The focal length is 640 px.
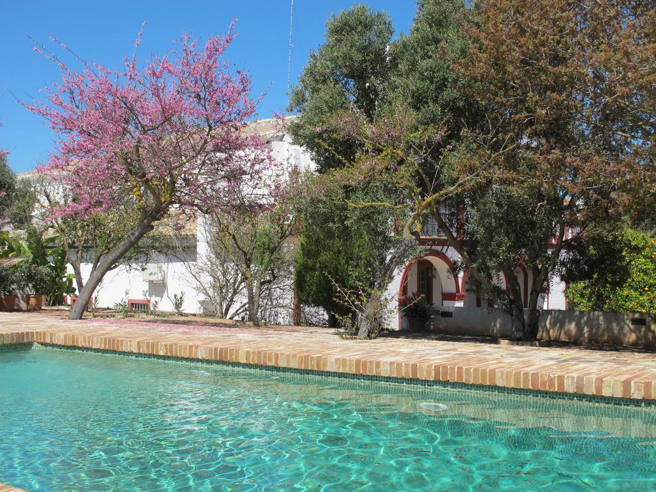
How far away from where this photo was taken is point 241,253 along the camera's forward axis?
18.6 metres

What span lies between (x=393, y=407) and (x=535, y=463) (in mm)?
1962

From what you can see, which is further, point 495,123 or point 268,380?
point 495,123

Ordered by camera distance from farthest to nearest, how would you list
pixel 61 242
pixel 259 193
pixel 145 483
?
pixel 61 242
pixel 259 193
pixel 145 483

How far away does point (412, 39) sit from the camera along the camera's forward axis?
13258 millimetres

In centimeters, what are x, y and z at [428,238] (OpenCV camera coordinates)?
(306, -22, 1945)

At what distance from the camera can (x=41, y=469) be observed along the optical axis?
4715 millimetres

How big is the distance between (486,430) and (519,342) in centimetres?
783

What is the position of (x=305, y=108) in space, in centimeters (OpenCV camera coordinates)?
(-50, -313, 1450)

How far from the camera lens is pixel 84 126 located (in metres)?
13.5

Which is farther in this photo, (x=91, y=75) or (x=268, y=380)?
(x=91, y=75)

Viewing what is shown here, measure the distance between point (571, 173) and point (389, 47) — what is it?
533cm

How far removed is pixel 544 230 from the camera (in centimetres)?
1205

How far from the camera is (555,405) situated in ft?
21.3

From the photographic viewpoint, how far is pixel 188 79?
13.5 meters

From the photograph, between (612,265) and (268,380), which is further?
(612,265)

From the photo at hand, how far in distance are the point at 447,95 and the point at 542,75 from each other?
7.38 feet

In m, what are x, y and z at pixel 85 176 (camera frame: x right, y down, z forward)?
(-5.34, -1.53, 14.04)

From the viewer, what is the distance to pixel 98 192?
14.0 m

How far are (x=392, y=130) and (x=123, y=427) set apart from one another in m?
7.69

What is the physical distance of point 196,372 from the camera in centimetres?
872

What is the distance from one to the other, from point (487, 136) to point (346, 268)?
7282 mm

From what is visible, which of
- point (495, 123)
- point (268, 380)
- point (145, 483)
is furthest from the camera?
point (495, 123)
